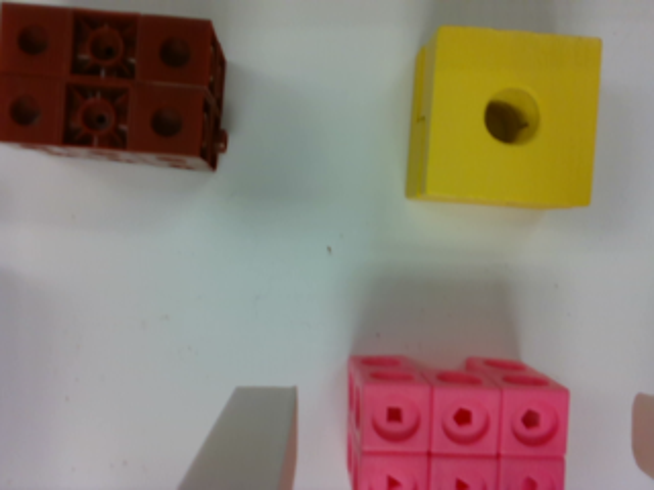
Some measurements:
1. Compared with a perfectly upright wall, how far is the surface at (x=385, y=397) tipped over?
Approximately 81 degrees
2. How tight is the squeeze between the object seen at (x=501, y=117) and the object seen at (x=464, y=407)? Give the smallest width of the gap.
Approximately 2 inches
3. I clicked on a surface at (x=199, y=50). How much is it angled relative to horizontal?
Approximately 9 degrees
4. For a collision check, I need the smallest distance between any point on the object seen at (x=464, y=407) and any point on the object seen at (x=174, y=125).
Approximately 4 inches
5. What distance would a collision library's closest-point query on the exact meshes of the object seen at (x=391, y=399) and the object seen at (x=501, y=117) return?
Approximately 2 inches
